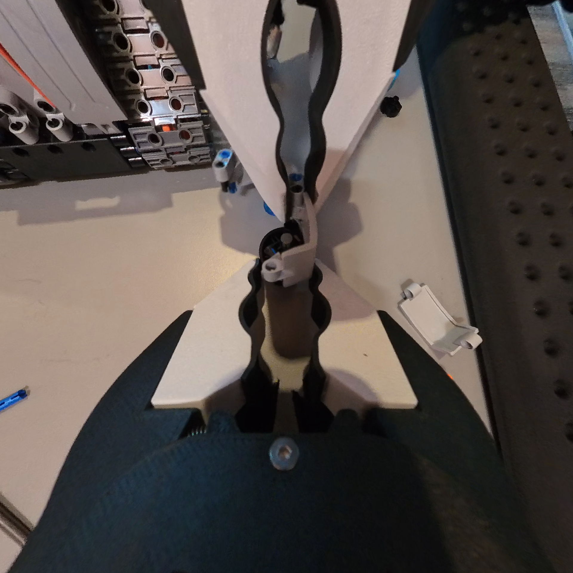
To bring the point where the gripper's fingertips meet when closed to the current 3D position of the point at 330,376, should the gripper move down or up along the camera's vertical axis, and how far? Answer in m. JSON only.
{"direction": "down", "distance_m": 0.041}

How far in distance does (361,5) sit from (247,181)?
4.23 inches

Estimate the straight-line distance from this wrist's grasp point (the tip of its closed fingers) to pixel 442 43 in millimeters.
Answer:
218

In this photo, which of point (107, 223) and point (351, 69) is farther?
point (107, 223)

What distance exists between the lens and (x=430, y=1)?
67 mm

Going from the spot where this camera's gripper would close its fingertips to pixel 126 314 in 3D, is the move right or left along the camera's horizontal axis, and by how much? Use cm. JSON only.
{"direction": "left", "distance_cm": 9.4}

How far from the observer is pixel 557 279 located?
146 mm

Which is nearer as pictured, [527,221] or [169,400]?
[169,400]

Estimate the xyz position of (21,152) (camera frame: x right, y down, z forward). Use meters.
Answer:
(-0.139, -0.070, 0.126)

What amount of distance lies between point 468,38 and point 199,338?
0.288 meters

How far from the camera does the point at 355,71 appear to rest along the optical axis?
0.077 m

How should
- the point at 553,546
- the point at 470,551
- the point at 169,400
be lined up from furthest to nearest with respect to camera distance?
the point at 553,546, the point at 169,400, the point at 470,551

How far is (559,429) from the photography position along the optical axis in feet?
0.419

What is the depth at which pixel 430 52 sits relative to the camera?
19.6 cm

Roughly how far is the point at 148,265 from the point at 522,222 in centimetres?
23.7

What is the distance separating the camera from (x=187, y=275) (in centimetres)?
15.0

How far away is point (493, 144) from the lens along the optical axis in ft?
0.541

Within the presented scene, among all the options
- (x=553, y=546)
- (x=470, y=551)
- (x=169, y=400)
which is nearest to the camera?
(x=470, y=551)

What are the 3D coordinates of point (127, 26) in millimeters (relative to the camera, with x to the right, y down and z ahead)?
(-71, -115, 107)

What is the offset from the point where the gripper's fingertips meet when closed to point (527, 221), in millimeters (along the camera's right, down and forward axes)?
(154, -26, 2)

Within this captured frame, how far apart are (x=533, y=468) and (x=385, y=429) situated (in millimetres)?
144

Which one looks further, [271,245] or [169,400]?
[271,245]

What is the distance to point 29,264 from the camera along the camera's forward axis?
143mm

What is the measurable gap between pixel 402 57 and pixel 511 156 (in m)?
0.148

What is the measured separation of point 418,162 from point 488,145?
0.138 ft

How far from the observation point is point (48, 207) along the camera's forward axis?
0.151m

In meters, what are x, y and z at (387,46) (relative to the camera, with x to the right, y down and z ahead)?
(0.031, -0.073, 0.073)
